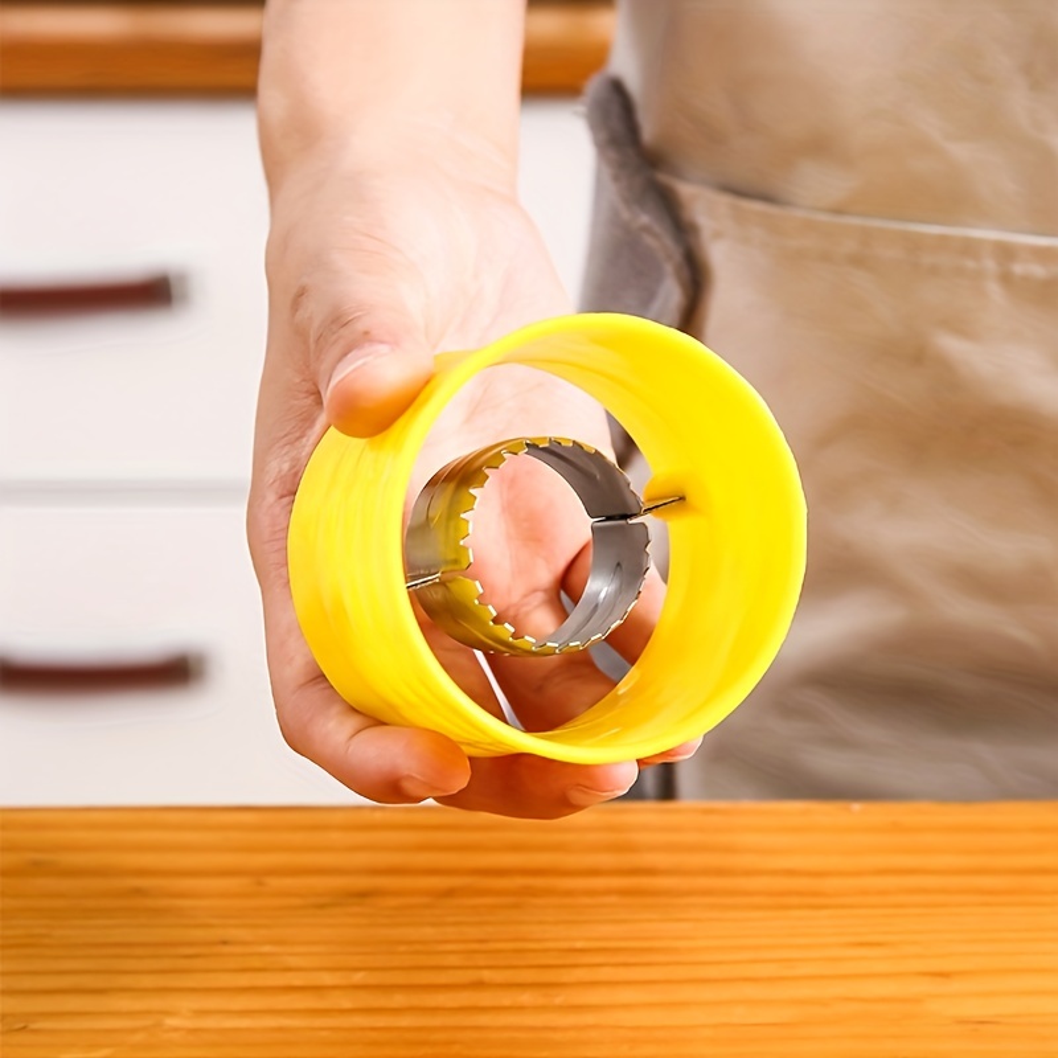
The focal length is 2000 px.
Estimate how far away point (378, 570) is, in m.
0.319
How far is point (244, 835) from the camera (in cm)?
38.9
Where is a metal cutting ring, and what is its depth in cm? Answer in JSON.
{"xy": [455, 553], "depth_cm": 37.4}
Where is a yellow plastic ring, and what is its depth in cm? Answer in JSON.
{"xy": [705, 544], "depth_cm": 37.0}
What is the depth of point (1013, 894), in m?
0.382
